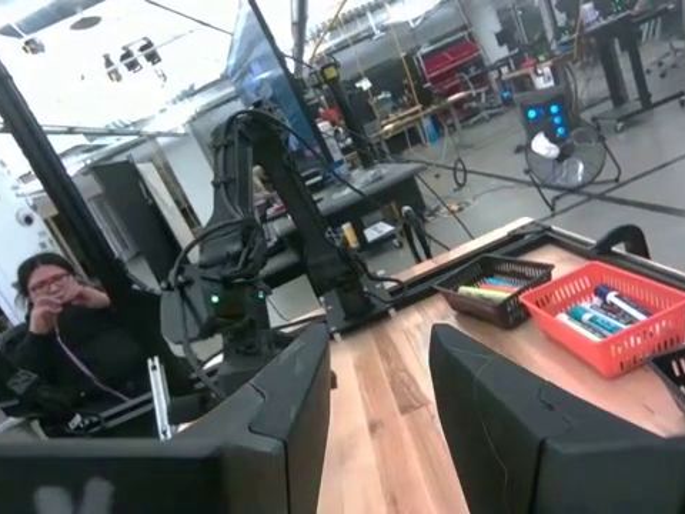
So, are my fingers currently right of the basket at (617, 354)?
No
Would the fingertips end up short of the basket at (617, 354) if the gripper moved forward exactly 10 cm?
Yes
